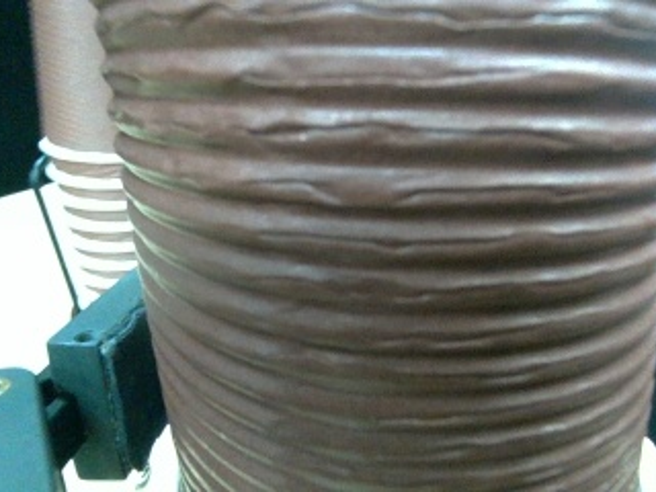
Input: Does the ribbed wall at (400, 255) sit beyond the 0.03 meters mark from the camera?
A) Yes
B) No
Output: A
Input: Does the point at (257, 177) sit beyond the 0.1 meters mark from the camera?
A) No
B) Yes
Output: A
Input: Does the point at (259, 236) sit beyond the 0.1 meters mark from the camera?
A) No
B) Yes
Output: A
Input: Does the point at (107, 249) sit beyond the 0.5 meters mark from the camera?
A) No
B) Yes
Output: A
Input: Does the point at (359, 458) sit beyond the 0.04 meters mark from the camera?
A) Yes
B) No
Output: A
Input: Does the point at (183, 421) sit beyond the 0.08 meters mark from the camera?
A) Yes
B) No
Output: B
